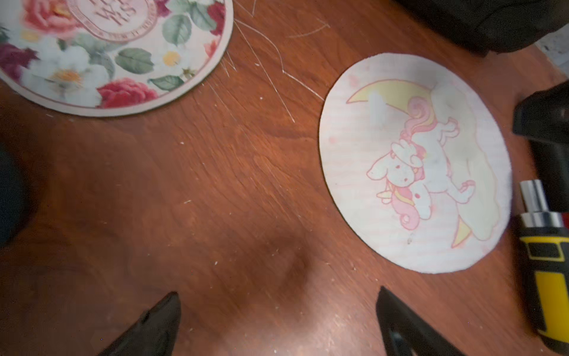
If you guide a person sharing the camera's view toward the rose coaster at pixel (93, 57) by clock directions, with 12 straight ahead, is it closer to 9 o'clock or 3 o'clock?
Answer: 9 o'clock.
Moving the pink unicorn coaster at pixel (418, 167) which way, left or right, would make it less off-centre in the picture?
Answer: Left.
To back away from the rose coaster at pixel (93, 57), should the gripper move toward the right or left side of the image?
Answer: Right.
